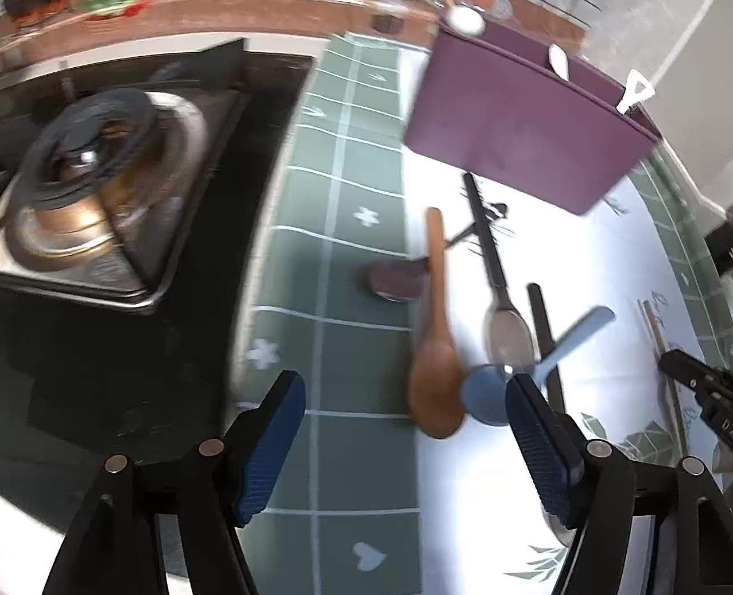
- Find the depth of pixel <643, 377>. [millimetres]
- 199 mm.
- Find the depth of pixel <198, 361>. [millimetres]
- 154 mm.
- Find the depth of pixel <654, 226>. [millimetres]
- 293 mm.
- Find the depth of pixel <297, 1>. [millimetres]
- 291 mm.
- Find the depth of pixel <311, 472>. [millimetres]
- 143 mm.
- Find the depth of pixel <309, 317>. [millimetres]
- 176 mm.
